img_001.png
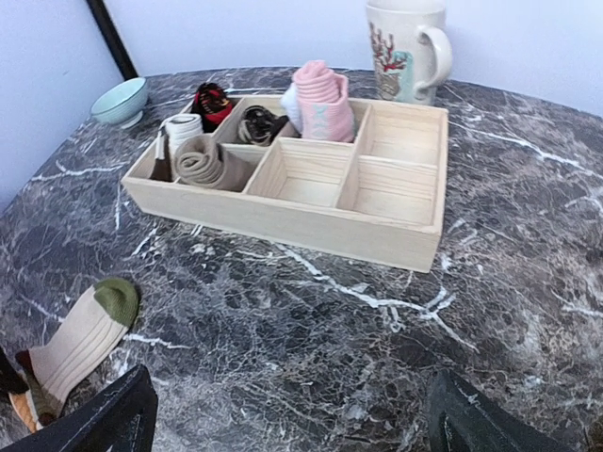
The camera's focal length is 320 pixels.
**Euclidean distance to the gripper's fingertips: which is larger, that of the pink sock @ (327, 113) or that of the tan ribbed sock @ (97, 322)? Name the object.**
The tan ribbed sock

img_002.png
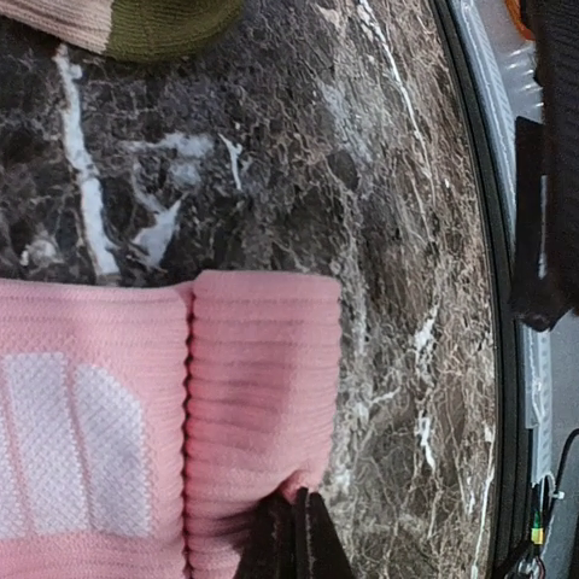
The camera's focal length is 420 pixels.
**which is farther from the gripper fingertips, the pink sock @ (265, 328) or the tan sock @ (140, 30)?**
The tan sock

